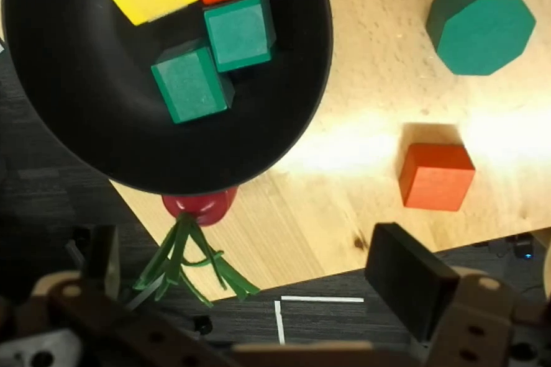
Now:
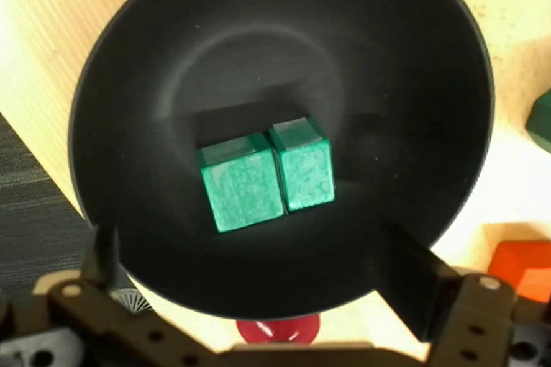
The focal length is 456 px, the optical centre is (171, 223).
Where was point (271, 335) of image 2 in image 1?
[186, 207]
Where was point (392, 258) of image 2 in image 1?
on the gripper
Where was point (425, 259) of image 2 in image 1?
on the gripper
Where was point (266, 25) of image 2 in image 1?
out of view
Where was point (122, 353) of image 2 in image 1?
on the gripper
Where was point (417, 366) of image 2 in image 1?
on the gripper
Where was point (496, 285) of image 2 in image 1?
on the gripper
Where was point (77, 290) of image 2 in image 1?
on the gripper
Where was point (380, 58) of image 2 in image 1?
out of view
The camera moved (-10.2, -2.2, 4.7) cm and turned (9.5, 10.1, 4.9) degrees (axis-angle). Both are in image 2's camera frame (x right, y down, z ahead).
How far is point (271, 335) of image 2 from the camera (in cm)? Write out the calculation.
In image 1: (186, 207)
Lens distortion: small
Corrected for the turn = (186, 207) rotated by (-9.5, -10.1, -4.9) degrees = (107, 286)
Shift in x = 107 - 271 = -164 px
Pixels from centre = 107 - 171 = -64 px
Depth = (focal length · move right - pixels from centre · move ahead) / shift = (456 · (-10.2) - (-64) · 4.7) / (-164) = (-4651.2 - (-300.8)) / (-164) = -4350.4 / (-164) = 26.5 cm
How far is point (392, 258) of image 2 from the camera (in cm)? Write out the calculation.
In image 1: it moves with the camera, so can't triangulate
Estimated depth ≈ 14.3 cm
